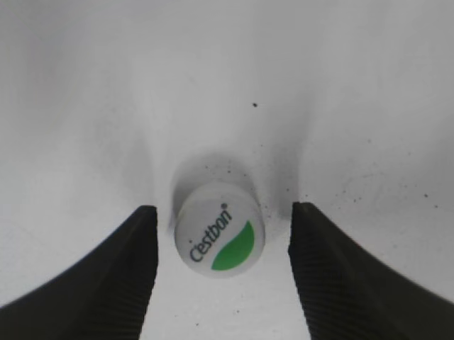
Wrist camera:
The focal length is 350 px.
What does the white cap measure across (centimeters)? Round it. 3 centimeters
